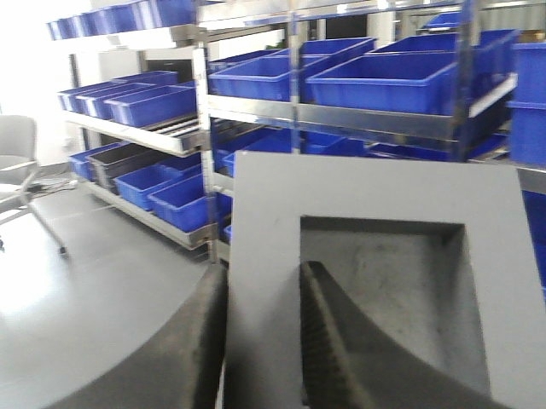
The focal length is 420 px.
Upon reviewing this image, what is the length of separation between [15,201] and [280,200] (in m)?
2.707

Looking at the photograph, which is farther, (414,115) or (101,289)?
(101,289)

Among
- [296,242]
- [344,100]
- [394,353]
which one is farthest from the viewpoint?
[344,100]

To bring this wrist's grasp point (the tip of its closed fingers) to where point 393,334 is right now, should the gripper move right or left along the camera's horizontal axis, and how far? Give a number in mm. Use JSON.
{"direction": "right", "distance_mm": 26}

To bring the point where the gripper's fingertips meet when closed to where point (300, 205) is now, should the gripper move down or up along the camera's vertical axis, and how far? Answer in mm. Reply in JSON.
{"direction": "up", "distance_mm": 25}

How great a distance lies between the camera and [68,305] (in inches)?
71.93

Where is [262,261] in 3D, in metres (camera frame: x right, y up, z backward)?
(-0.001, -0.021, -0.120)

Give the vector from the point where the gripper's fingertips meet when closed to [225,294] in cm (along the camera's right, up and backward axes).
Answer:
(-1.0, 0.3, 1.5)

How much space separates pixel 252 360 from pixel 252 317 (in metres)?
0.010

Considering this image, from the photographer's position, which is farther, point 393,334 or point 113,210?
point 113,210

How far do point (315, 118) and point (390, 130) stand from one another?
32.9 centimetres

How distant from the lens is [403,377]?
67 mm

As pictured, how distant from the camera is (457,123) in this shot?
1.212m

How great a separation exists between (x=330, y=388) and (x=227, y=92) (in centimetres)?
200.8

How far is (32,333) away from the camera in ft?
5.515

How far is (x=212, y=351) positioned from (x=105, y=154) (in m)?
3.413

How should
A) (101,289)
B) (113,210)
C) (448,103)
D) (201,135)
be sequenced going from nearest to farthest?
1. (448,103)
2. (101,289)
3. (201,135)
4. (113,210)

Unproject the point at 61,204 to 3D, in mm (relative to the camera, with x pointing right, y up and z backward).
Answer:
(-1742, -137, -3640)

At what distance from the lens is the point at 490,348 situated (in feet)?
0.302

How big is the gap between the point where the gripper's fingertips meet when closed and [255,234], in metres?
0.017

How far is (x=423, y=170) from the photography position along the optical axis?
135 millimetres

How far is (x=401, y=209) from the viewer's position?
0.123 m

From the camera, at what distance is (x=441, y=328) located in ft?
0.288

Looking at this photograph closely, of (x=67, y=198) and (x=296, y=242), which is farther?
(x=67, y=198)

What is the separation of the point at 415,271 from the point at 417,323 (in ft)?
0.037

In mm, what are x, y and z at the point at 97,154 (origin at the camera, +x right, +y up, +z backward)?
(-1281, 257, -3243)

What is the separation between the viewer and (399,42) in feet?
5.713
